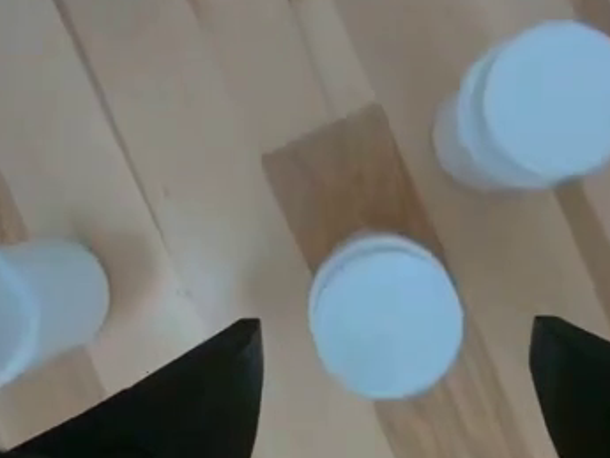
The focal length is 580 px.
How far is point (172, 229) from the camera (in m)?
0.20
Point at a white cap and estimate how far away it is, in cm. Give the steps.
Position in the image: (384, 306)
Edges: (310, 317), (462, 317)
Span in pixels = 462 - 310 = 152 px
Actual span ≈ 3.6 cm
Depth = focal length × actual span / span in pixels = 580 × 3.6 / 152 = 13.7 cm
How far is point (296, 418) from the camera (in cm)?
20.9
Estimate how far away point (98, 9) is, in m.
0.20
